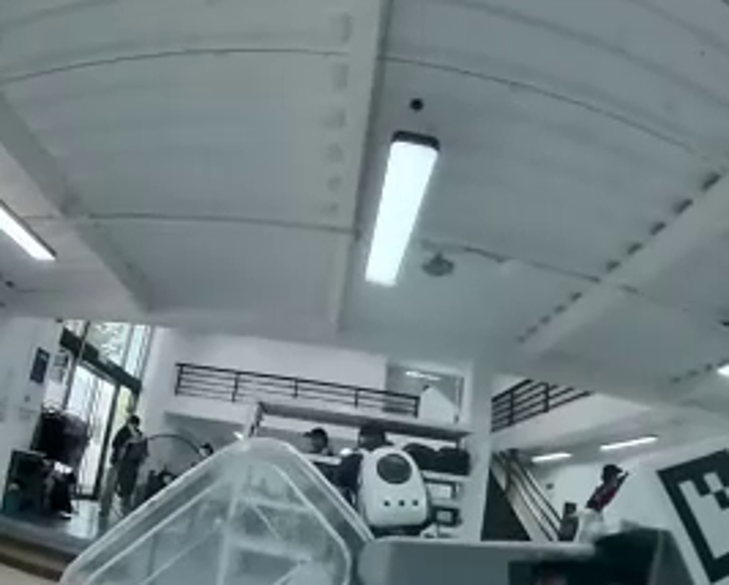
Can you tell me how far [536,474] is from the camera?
470.4 cm

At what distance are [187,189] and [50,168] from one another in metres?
0.909

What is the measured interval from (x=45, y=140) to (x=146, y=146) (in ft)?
2.115

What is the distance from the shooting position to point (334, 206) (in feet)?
8.558

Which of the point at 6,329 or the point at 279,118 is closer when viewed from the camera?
the point at 279,118

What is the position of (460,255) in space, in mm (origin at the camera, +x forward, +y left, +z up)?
(2970, -651, 263)

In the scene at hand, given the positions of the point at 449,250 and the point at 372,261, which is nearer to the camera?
the point at 372,261

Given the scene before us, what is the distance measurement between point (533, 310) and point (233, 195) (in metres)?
2.466

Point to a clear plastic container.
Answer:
(222, 537)

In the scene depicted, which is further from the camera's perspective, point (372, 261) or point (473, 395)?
point (473, 395)

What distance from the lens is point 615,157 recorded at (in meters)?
2.066

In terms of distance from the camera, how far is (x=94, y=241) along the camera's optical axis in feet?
9.388

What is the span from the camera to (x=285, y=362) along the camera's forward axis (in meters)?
4.045

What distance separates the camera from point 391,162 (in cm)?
188.2

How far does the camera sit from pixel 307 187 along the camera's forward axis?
8.136 feet

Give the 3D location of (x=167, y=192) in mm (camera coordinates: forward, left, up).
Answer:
(2557, 1213, 698)

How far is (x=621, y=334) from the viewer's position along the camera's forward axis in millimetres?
3509

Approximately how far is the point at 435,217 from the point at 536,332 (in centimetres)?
178.6
